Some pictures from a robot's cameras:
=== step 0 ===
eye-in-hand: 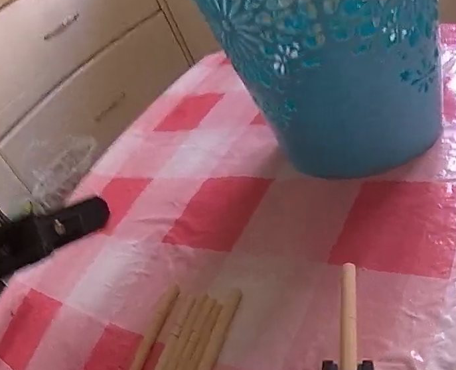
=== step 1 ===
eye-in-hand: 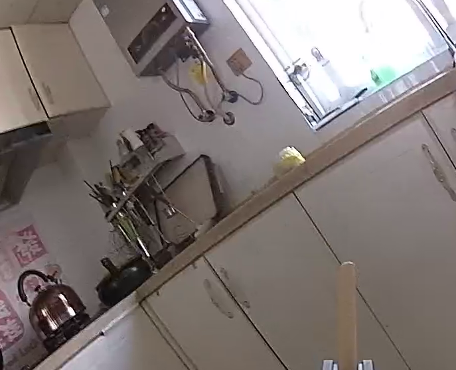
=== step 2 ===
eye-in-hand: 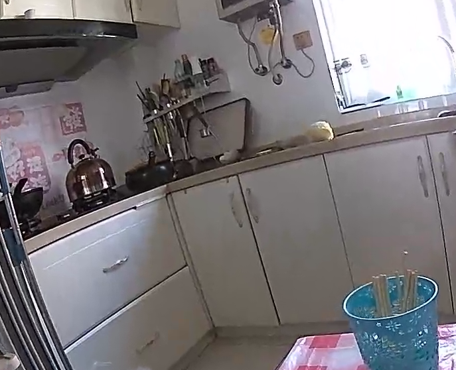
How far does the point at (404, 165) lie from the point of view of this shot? 1284 millimetres.
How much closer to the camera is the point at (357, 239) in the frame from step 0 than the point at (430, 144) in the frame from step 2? 1044 millimetres.
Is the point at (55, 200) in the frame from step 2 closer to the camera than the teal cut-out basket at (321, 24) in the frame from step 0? No.
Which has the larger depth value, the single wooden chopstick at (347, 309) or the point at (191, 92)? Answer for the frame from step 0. The point at (191, 92).
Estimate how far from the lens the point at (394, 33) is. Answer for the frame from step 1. 1344 millimetres.
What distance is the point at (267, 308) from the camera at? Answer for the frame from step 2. 1700 millimetres.
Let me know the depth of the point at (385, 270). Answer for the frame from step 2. 1385 millimetres.
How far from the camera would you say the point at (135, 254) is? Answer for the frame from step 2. 1628 millimetres.
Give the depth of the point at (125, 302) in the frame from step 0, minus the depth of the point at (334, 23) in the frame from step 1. -1252 millimetres.
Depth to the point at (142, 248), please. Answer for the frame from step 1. 1845 millimetres.
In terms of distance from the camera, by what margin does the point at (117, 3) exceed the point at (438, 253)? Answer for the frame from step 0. 1171 millimetres.
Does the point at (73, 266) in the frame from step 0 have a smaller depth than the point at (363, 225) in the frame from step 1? Yes.
